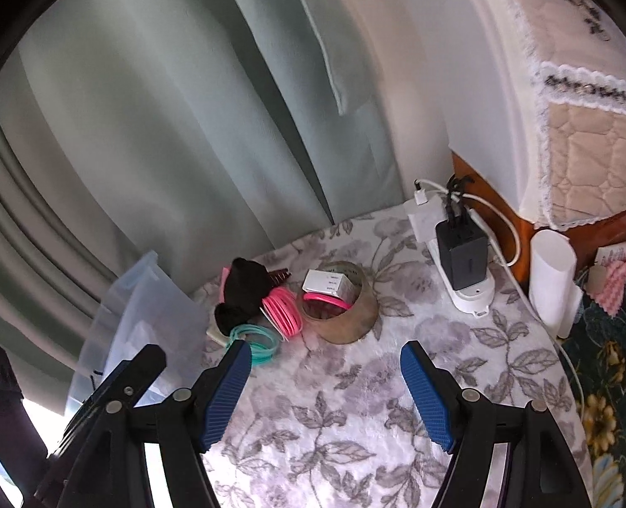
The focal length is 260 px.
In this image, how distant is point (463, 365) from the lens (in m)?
0.204

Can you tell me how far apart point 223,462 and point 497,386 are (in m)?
0.330

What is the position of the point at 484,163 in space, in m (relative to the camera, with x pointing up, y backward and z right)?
(0.104, -0.225, 0.186)

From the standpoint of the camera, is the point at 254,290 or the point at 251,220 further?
the point at 251,220

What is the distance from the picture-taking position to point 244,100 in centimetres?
25.8

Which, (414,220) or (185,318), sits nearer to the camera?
(414,220)

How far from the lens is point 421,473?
14.9cm

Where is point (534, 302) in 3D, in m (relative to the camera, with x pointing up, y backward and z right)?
(-0.046, -0.194, 0.236)

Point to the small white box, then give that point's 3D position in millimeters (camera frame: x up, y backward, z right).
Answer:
(329, 287), at (-34, -265, 18)

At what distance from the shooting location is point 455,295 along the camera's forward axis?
0.792 ft

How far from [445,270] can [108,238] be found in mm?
572

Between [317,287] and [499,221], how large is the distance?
0.222 m

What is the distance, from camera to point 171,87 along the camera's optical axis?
23.5cm

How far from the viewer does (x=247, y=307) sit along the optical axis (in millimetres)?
325

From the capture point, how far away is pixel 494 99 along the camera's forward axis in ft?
0.492

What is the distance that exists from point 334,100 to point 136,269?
1.362 ft

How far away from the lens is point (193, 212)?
0.389 meters

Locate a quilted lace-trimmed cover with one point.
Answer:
[590,147]

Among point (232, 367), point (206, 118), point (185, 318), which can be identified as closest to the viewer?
point (232, 367)
